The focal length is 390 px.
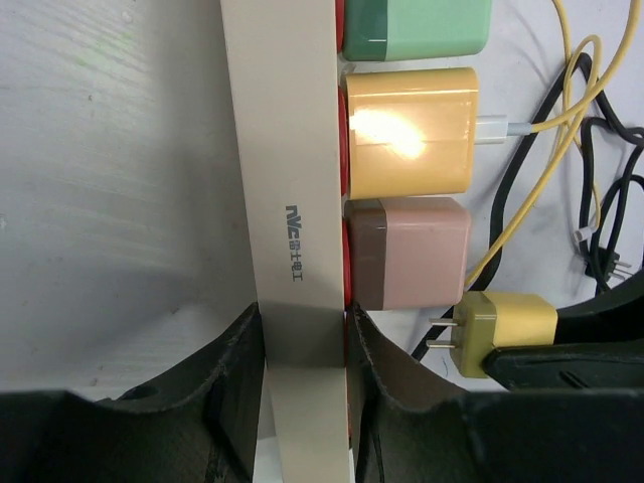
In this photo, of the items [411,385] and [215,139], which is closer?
[411,385]

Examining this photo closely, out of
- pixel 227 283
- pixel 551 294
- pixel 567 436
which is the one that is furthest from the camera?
pixel 551 294

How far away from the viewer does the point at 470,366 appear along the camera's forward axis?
7.67 inches

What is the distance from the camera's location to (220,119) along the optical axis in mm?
139

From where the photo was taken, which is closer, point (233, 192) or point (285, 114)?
point (285, 114)

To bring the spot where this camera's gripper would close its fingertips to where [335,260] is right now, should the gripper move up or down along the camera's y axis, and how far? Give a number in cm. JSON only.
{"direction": "up", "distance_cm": 2.0}

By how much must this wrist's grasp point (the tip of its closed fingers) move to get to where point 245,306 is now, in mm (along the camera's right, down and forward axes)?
(-28, 2, 21)

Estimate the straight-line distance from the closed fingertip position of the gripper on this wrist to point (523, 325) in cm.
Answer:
11.1

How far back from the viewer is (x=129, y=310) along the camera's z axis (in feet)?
0.458

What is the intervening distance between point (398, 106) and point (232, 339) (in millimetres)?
85

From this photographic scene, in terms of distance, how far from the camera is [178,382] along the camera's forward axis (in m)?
0.079

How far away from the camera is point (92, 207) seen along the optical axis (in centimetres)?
12.3

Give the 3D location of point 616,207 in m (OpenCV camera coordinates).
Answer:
(0.310, -0.040, 0.418)

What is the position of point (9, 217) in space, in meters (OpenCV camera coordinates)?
(-0.092, -0.008, 0.111)

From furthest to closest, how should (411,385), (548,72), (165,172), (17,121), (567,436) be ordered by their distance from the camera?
(548,72), (165,172), (17,121), (411,385), (567,436)

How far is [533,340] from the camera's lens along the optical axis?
19.2 centimetres

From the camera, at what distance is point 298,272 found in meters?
0.124

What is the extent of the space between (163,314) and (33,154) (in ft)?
0.223

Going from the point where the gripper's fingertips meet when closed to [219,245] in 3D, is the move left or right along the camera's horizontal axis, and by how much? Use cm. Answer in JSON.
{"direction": "left", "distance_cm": 3.5}

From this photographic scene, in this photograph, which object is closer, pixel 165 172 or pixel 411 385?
pixel 411 385

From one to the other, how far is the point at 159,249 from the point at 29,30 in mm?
71

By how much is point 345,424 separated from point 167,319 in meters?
0.079

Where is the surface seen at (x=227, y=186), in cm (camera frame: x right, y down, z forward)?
(-3.8, -2.2, 14.9)

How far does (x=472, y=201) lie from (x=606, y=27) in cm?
18.3

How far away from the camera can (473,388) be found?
1.121ft

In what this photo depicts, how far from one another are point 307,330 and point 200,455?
0.067m

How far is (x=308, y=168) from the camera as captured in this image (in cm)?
11.4
